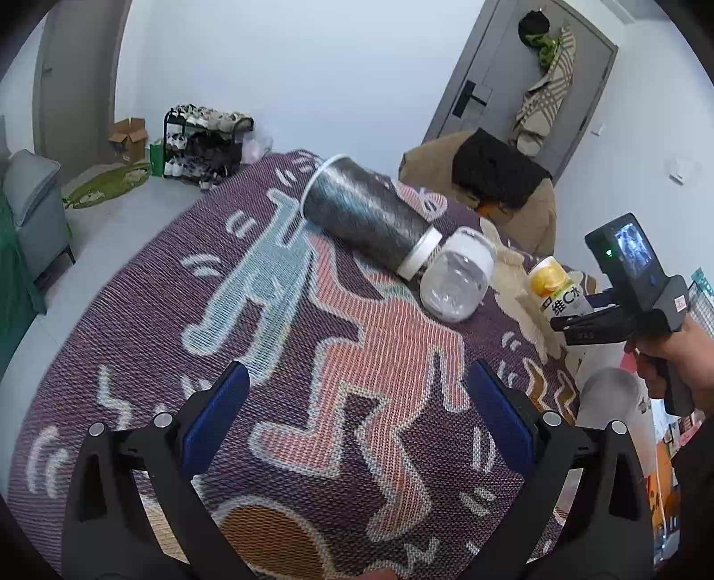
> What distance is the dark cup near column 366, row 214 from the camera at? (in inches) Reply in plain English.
Along the camera's viewing axis, the dark cup near column 366, row 214 is 10.2 inches out.
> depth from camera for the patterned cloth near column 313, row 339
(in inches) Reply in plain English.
The patterned cloth near column 313, row 339 appears at a camera distance of 8.2 inches.
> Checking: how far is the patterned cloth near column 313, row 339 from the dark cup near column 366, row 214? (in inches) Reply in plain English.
In the real scene, the patterned cloth near column 313, row 339 and the dark cup near column 366, row 214 are separated by 5.1 inches, point to point.
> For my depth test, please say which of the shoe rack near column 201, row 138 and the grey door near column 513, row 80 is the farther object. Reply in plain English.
Comparing how far the shoe rack near column 201, row 138 and the grey door near column 513, row 80 are from the camera, the farther is the shoe rack.
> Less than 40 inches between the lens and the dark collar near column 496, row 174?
Yes.
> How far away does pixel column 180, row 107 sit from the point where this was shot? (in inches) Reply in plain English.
The camera sees pixel column 180, row 107 at a depth of 48.9 inches.
